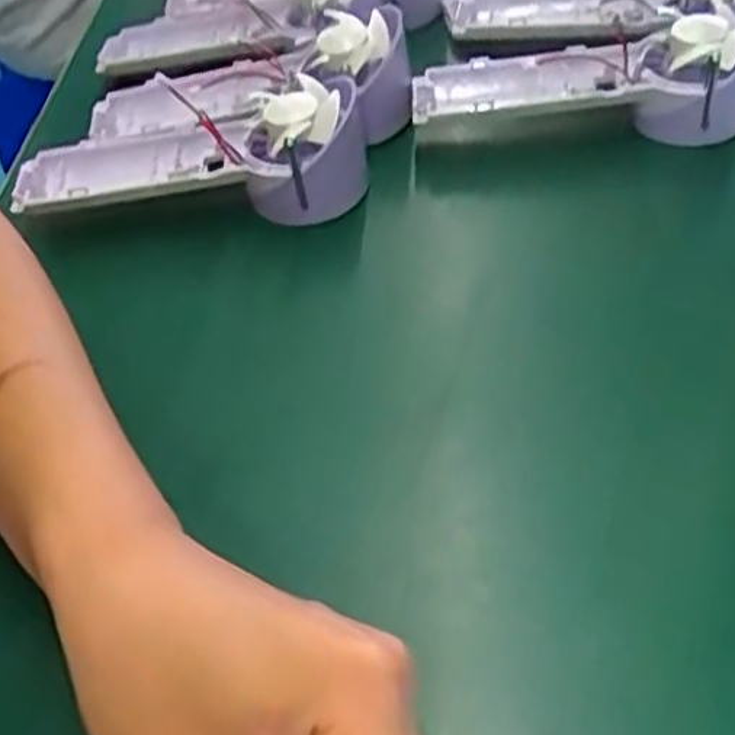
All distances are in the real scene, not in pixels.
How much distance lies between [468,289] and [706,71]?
0.211 m

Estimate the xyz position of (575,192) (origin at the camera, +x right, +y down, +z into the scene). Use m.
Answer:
(0.113, -0.095, 0.486)

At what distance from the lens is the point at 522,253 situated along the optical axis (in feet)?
1.775

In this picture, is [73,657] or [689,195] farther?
[689,195]

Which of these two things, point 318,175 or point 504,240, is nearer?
point 318,175

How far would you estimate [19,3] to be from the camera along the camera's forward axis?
905mm

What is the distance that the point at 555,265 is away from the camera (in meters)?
0.542

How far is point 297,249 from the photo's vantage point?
46.6 centimetres

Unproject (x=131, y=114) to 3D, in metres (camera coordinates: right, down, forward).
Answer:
(-0.125, -0.135, 0.486)

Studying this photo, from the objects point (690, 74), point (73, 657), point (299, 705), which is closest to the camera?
point (299, 705)

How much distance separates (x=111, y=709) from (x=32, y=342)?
5.57 inches

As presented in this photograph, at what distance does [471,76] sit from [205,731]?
13.63 inches

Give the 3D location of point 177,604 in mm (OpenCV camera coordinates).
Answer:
(-48, 61, 230)

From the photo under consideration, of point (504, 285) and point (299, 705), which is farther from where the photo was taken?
point (504, 285)

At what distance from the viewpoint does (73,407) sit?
29.5cm

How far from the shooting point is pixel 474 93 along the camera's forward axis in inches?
17.56

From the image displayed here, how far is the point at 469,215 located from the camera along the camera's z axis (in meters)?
0.527

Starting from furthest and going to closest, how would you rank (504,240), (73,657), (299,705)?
(504,240)
(73,657)
(299,705)

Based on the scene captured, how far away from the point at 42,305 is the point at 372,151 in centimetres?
18.2

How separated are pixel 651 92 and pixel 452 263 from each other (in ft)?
0.547

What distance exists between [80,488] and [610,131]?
320 mm

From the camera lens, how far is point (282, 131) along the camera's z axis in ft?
1.359

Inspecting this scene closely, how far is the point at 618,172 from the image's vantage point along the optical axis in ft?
1.512
